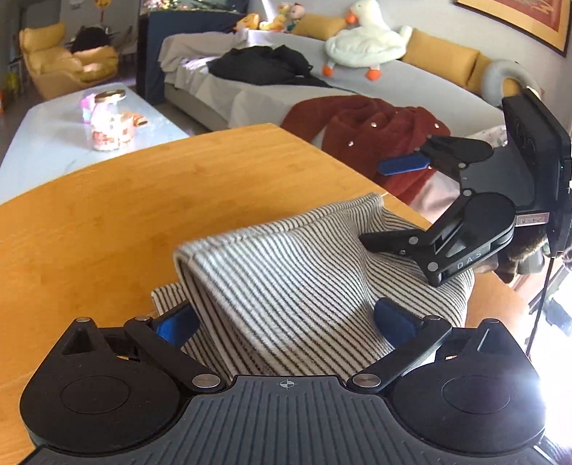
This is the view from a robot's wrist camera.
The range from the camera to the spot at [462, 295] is 15.8 centimetres.
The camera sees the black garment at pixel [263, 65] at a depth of 119.7 centimetres.
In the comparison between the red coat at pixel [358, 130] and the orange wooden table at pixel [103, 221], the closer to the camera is the orange wooden table.
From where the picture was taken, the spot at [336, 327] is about 12.3 centimetres away.
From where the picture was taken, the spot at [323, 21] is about 145.0 centimetres away.
